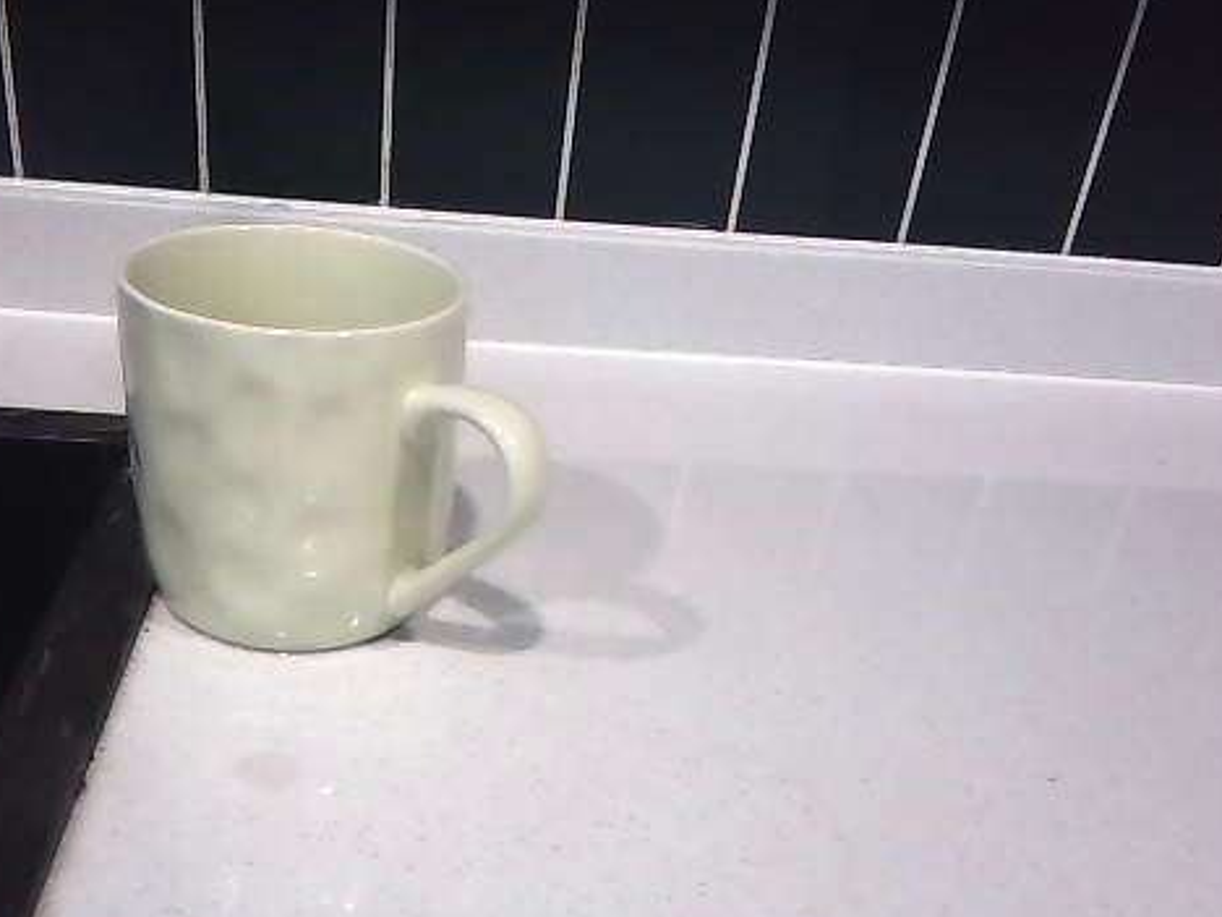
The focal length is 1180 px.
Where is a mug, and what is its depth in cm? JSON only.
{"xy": [291, 353], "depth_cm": 26.8}
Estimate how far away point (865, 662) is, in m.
0.337
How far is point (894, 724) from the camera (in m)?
0.312
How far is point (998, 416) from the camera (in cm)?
51.5
